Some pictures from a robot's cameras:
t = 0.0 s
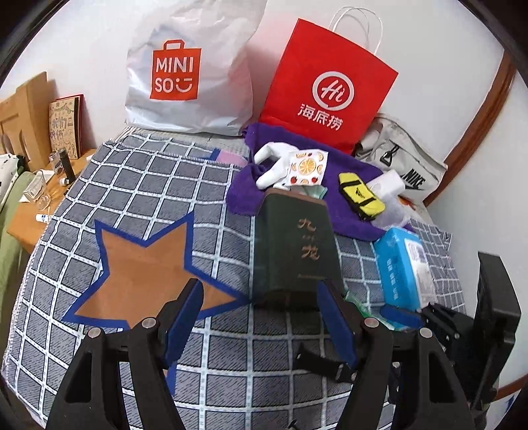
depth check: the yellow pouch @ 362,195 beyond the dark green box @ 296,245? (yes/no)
yes

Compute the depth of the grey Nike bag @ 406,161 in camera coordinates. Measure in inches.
15.7 inches or so.

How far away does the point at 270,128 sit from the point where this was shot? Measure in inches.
That's 14.4 inches.

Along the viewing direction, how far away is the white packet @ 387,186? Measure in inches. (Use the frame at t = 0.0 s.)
I'd estimate 14.3 inches.

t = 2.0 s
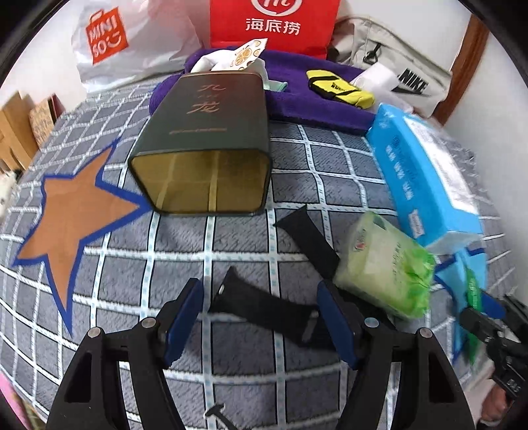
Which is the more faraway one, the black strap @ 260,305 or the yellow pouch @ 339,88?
That's the yellow pouch.

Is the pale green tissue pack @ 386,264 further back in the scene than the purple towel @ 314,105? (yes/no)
no

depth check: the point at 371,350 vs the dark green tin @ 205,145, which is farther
The dark green tin @ 205,145 is deeper.

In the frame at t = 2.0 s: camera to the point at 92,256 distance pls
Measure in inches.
Looks like 4.5 inches.

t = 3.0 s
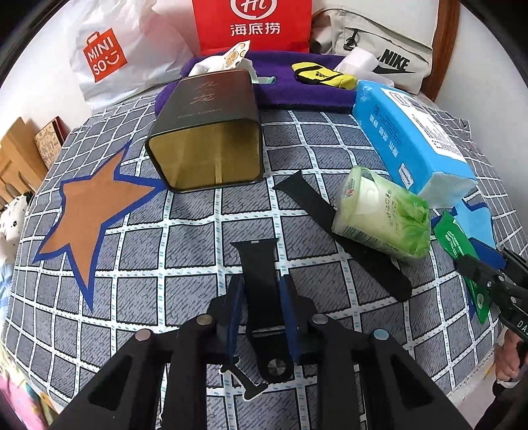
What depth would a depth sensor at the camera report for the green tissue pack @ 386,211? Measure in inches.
4.8 inches, roughly.

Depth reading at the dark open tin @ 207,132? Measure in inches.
Around 4.5 inches.

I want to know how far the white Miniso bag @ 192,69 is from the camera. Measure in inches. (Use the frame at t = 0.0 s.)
I'd estimate 8.4 inches.

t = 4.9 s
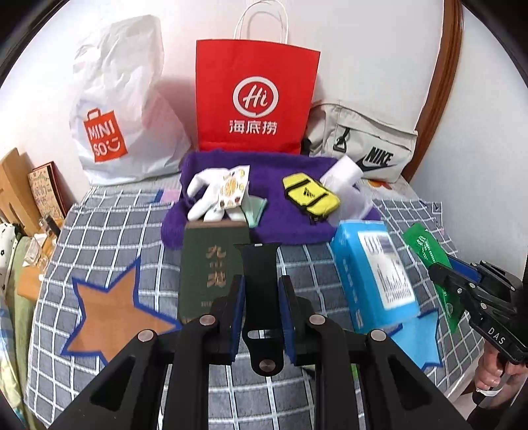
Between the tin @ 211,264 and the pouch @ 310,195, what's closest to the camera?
The tin is closest.

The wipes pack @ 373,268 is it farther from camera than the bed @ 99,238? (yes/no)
no

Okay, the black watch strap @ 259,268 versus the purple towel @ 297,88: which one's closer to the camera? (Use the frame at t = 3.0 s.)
The black watch strap is the nearer one.

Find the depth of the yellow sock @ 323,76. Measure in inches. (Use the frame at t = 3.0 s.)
The depth is 9.8 inches.

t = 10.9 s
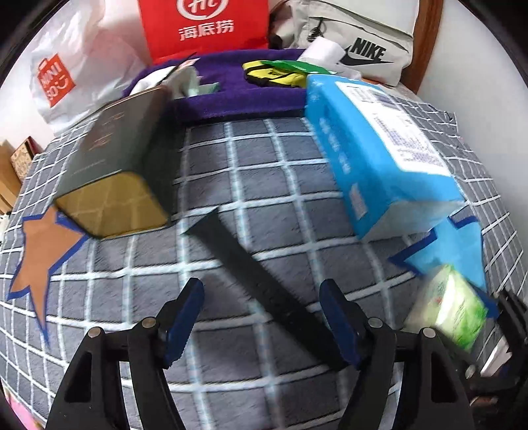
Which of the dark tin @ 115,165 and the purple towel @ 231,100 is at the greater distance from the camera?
The purple towel, I'd say.

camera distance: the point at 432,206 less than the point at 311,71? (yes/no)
yes

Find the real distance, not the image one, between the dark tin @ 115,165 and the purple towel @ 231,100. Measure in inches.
roughly 5.4 inches

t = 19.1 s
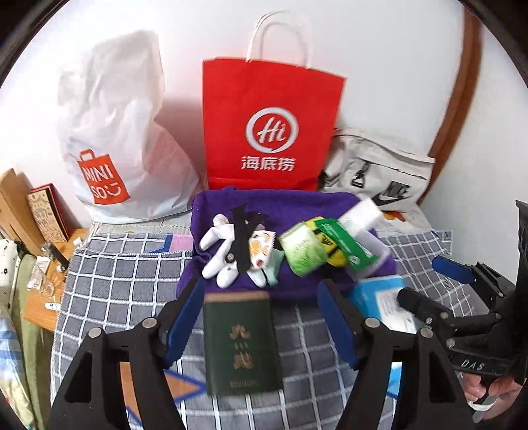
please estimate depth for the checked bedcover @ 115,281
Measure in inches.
10.4 inches or so.

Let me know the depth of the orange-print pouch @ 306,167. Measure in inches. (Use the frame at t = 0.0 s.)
The depth is 10.9 inches.

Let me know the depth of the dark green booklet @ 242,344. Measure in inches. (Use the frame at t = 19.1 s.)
That's 7.4 inches.

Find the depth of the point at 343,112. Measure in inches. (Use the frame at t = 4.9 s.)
The point at 343,112 sits about 14.8 inches away.

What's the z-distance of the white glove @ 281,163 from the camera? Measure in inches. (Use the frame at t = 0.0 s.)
It's 11.7 inches away.

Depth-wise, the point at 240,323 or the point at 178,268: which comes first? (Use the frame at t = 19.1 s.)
The point at 240,323 is the nearer one.

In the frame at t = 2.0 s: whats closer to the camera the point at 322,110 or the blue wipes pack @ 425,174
Pretty sure it's the blue wipes pack @ 425,174.

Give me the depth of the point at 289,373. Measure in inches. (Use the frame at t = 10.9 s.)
3.7 inches from the camera.

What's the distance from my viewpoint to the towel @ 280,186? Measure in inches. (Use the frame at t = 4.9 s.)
I'd say 15.6 inches.

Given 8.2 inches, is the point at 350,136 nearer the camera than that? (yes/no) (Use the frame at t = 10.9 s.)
yes

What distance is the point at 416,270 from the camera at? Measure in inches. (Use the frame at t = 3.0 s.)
4.9 inches from the camera.

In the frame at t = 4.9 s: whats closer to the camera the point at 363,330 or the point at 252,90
The point at 363,330 is nearer the lens.

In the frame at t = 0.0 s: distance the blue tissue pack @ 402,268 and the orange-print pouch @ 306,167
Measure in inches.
8.1 inches or so.

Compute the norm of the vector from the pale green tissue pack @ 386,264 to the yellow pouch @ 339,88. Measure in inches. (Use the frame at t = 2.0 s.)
It comes to 10.6 inches.

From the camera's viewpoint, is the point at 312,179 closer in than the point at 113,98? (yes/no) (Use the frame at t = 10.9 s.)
yes

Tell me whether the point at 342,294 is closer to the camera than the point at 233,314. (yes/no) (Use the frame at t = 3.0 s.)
no

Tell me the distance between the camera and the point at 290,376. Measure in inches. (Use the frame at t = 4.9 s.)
7.3 inches from the camera.

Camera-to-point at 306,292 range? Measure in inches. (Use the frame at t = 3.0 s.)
It's 4.8 inches away.

